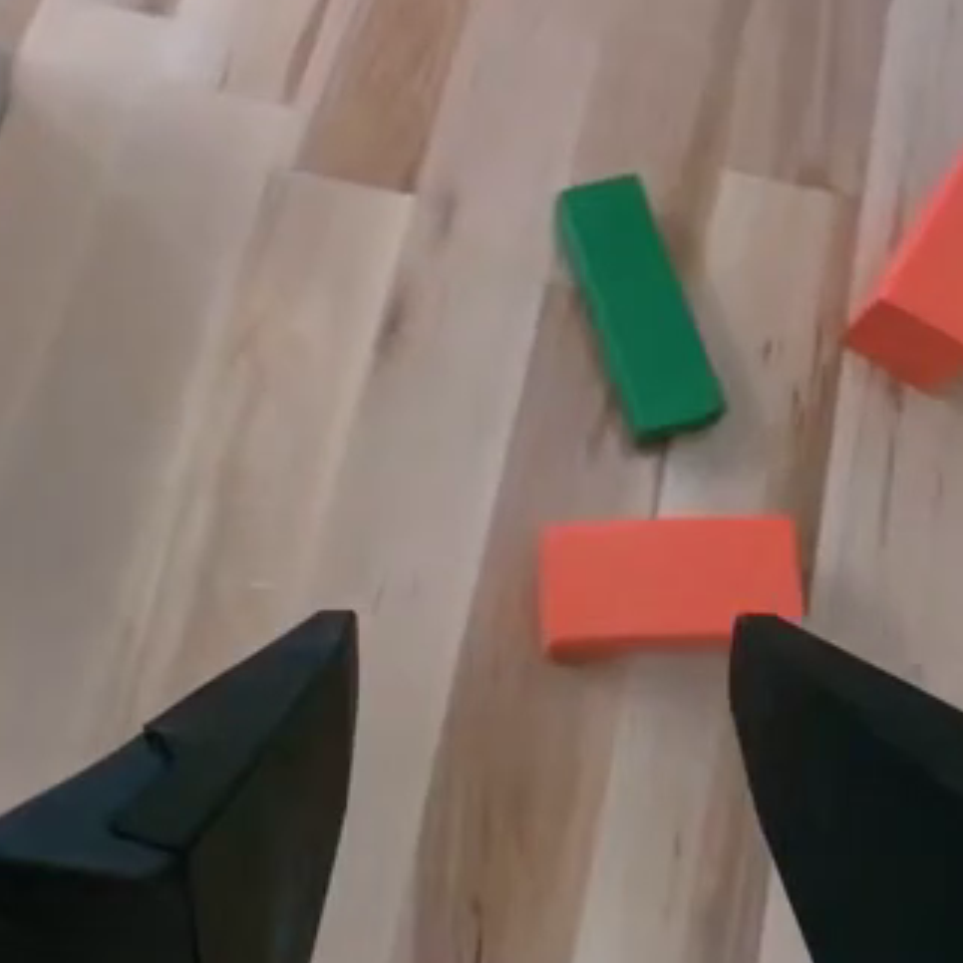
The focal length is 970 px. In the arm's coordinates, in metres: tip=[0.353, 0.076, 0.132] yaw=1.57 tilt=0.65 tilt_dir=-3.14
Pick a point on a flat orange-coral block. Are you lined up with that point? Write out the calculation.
Flat orange-coral block: pixel (674, 581)
Spot straight below the gripper: (519, 738)
Error right in the picture ≈ 0.037 m
Error up in the picture ≈ 0.034 m
Picture right, in the arm's axes = (cos(yaw), sin(yaw)) = (cos(1.57), sin(1.57)) = (0.001, 1.000)
Picture up, in the arm's axes = (-sin(yaw), cos(yaw)) = (-1.000, 0.001)
Move = error right × picture right + error up × picture up = 0.037 × (0.001, 1.000) + 0.034 × (-1.000, 0.001) = (-0.034, 0.037) m
Goal = tip + move = (0.353, 0.076) + (-0.034, 0.037) = (0.319, 0.113) m
Distance to move = √((-0.034)² + 0.037²) = 0.050 m
Lined up (within 0.02 m)? 0.050 ≥ 0.02, so no
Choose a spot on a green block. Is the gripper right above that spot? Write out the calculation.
Green block: pixel (638, 306)
Spot straight below the gripper: (519, 738)
Error right in the picture ≈ 0.034 m
Error up in the picture ≈ 0.113 m
Picture right, in the arm's axes = (cos(yaw), sin(yaw)) = (cos(1.57), sin(1.57)) = (0.001, 1.000)
Picture up, in the arm's axes = (-sin(yaw), cos(yaw)) = (-1.000, 0.001)
Move = error right × picture right + error up × picture up = 0.034 × (0.001, 1.000) + 0.113 × (-1.000, 0.001) = (-0.113, 0.034) m
Goal = tip + move = (0.353, 0.076) + (-0.113, 0.034) = (0.240, 0.110) m
Distance to move = √((-0.113)² + 0.034²) = 0.118 m
Lined up (within 0.02 m)? 0.118 ≥ 0.02, so no
